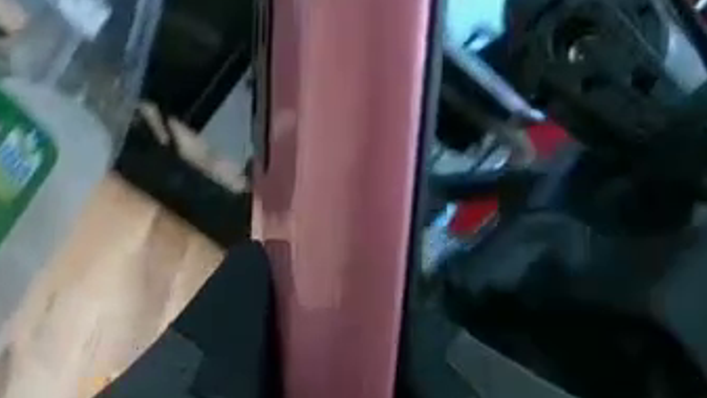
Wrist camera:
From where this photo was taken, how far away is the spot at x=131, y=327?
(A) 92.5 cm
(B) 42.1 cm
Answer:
(B)
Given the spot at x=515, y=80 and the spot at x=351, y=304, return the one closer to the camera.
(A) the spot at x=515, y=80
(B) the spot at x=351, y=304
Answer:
(B)
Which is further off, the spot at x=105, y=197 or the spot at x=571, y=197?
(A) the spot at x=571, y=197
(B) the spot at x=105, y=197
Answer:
(B)
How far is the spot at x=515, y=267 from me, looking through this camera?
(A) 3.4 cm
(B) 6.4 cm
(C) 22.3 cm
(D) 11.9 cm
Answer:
(C)
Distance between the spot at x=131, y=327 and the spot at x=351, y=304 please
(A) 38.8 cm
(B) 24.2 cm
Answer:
(A)
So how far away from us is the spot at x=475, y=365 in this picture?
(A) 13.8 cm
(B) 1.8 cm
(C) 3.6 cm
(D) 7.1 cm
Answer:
(D)
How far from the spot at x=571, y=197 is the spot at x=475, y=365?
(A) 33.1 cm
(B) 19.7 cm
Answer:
(B)
